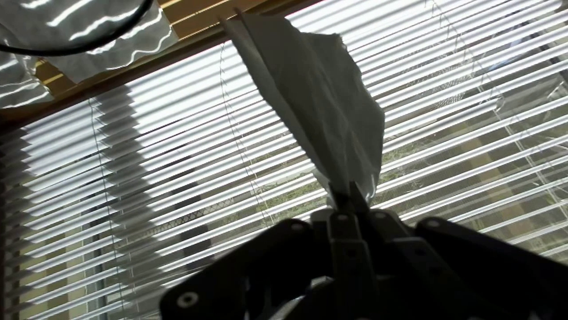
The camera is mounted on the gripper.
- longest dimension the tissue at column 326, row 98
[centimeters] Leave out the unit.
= 9.9
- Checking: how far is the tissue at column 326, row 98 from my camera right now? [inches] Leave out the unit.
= 6.1
